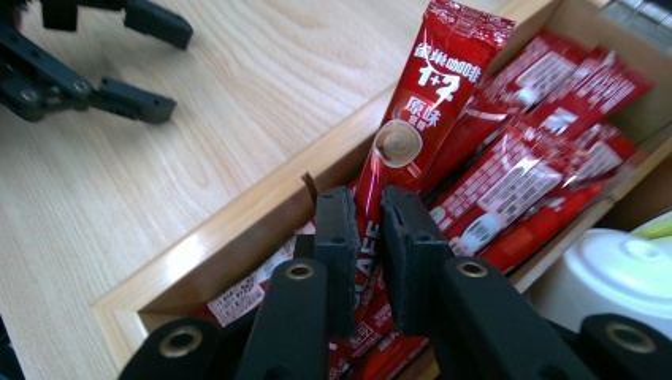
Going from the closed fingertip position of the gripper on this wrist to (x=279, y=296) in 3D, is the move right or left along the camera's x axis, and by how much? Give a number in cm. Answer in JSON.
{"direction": "left", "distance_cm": 1.9}

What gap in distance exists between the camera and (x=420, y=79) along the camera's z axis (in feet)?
0.298

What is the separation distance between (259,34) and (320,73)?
6.0cm

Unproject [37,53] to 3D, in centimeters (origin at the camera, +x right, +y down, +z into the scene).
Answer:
(-15.2, -7.0, 17.4)

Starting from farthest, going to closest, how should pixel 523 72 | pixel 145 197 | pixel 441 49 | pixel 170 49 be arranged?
pixel 170 49 → pixel 145 197 → pixel 523 72 → pixel 441 49

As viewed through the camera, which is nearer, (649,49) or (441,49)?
(441,49)

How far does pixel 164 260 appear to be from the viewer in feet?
0.364

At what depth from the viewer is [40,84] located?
0.173 metres

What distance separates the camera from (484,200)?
0.117m

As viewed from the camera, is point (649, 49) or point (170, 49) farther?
point (170, 49)

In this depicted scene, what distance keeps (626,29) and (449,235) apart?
0.112 meters

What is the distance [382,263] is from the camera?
9.6 cm

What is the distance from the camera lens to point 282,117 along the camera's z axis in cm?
21.7

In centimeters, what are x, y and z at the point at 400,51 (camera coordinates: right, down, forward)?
(4.3, -9.3, 23.0)

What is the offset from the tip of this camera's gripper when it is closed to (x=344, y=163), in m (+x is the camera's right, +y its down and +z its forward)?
(-0.006, -0.016, 0.008)

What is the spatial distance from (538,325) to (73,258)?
22.9 cm

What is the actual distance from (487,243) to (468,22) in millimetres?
70

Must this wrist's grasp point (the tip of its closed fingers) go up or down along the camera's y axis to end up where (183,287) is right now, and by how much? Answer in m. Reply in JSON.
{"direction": "down", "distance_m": 0.026}

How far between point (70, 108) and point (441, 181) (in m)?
0.197

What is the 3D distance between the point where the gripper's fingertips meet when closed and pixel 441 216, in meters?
0.029

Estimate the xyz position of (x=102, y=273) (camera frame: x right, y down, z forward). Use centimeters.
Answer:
(-12.9, 4.6, 18.9)

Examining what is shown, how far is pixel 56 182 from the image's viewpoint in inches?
8.42

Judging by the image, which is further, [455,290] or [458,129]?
[458,129]

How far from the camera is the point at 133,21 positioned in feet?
0.744

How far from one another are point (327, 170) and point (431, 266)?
0.056 m

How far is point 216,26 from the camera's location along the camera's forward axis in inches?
9.99

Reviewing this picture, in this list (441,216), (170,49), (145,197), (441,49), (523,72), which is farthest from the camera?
(170,49)
